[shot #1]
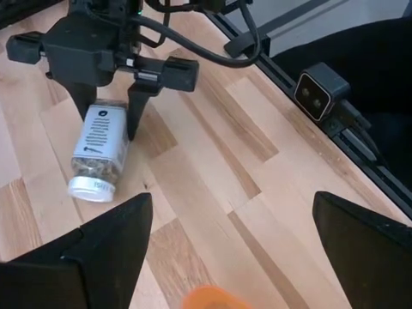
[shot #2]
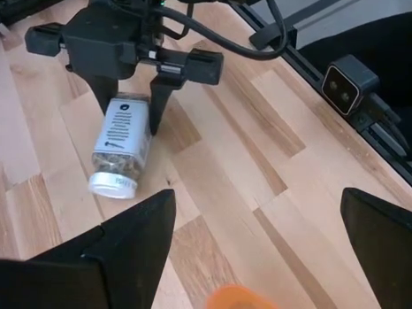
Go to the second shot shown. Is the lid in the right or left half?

Left.

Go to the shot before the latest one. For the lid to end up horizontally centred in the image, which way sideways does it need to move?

Right.

